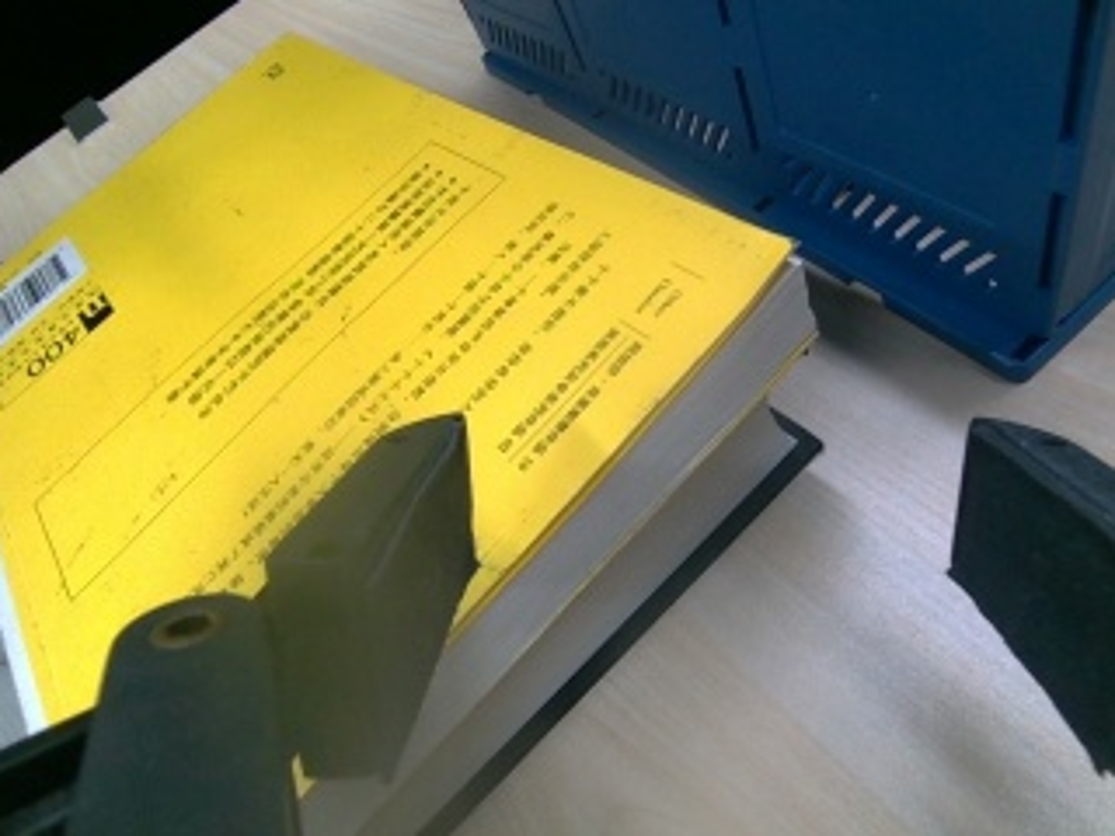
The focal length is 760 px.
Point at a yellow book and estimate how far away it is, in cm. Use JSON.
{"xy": [353, 266], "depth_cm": 16.6}
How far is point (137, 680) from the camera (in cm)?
5.7
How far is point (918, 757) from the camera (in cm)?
13.1
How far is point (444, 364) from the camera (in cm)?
13.9
